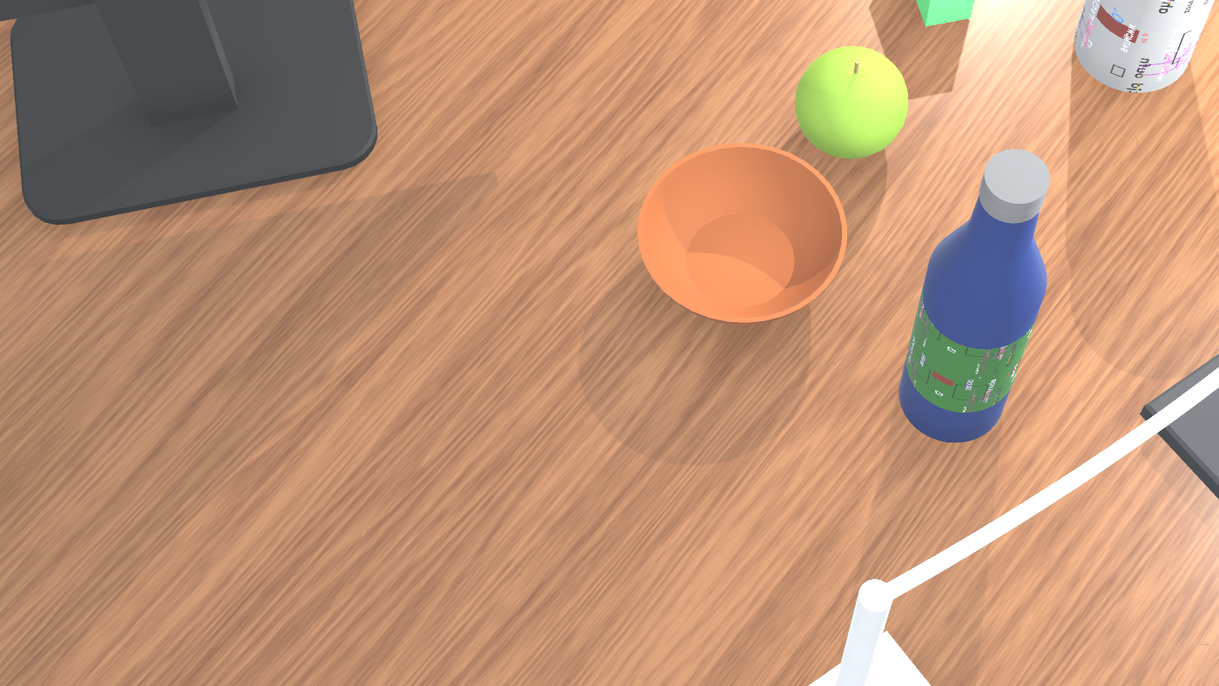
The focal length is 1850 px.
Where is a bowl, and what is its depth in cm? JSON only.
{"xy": [742, 233], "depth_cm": 110.6}
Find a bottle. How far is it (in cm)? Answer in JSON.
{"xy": [978, 306], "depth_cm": 91.2}
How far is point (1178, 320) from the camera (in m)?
1.073
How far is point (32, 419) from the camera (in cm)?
106.8
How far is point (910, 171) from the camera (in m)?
1.127
